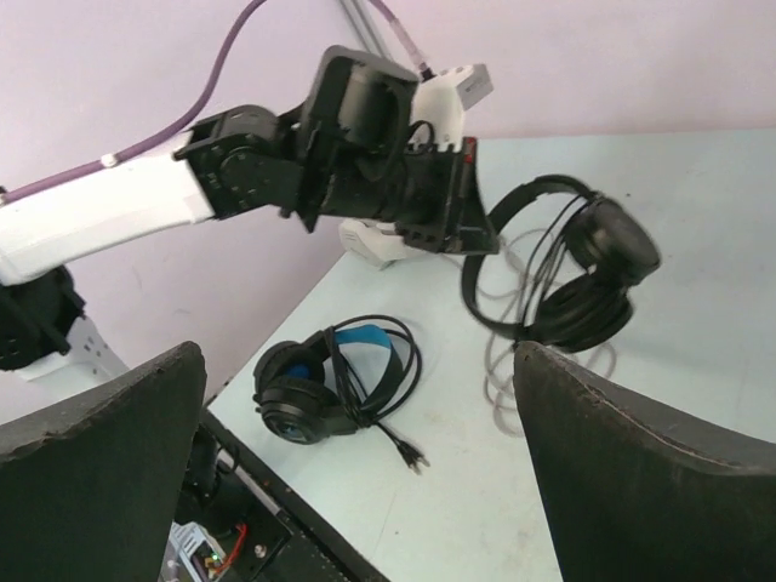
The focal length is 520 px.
Fingertips to the thin black on-ear headphones at (581, 314): how far? A rough figure will do. Say it as you would aloud.
twenty-eight centimetres
